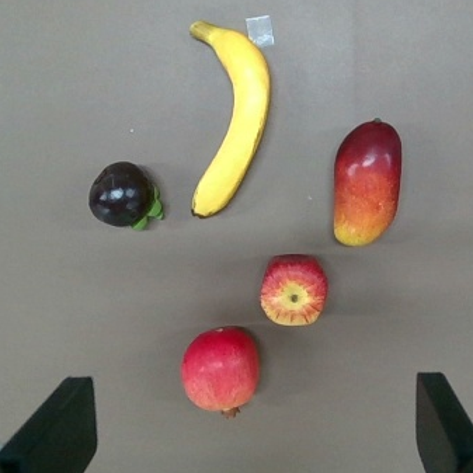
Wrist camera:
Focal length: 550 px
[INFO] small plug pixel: No small plug in this image.
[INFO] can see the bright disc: No.
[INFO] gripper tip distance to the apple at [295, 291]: 34 centimetres.
